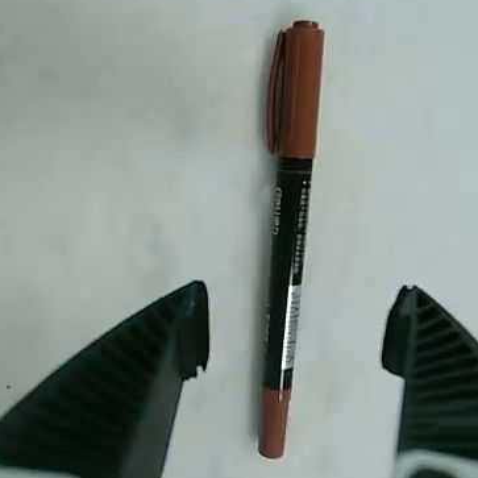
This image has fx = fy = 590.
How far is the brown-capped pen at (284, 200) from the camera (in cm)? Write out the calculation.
Real span ≈ 15.0 cm
Edges: (264, 455), (299, 20)
Span in pixels = √((299 - 264)² + (455 - 20)²) = 436 px
Distance = focal length · real span / span in pixels = 590 · 15.0 / 436 = 20.3 cm
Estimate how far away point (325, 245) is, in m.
0.207
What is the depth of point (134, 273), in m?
0.200
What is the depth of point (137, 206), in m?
0.196
